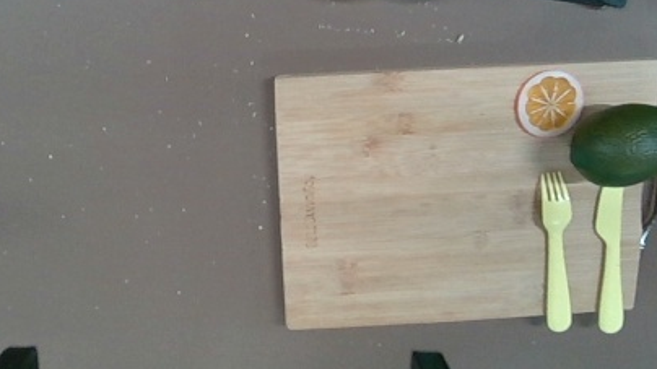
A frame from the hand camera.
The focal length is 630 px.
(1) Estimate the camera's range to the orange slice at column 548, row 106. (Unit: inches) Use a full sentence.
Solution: From where the picture was taken, the orange slice at column 548, row 106 is about 21 in away.
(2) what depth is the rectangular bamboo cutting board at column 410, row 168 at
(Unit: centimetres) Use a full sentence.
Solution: The depth of the rectangular bamboo cutting board at column 410, row 168 is 55 cm.
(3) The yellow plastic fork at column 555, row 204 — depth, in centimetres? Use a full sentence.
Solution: From the viewpoint of this photo, the yellow plastic fork at column 555, row 204 is 55 cm away.
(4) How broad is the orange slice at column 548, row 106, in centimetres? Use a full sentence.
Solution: Width-wise, the orange slice at column 548, row 106 comes in at 6 cm.
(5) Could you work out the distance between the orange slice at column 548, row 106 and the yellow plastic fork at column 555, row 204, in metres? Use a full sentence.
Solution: A string stretched from the orange slice at column 548, row 106 to the yellow plastic fork at column 555, row 204 would measure 0.09 m.
